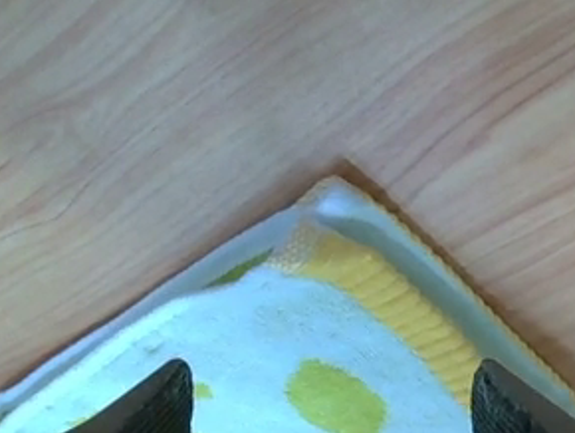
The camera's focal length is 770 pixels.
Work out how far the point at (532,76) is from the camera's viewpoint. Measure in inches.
6.0 inches

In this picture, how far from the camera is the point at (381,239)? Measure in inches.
7.0 inches

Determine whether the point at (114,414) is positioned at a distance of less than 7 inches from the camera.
yes

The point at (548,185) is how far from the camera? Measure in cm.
16.9 centimeters

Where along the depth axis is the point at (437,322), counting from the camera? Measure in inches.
7.5 inches

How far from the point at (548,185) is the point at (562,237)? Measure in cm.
1.6 centimeters

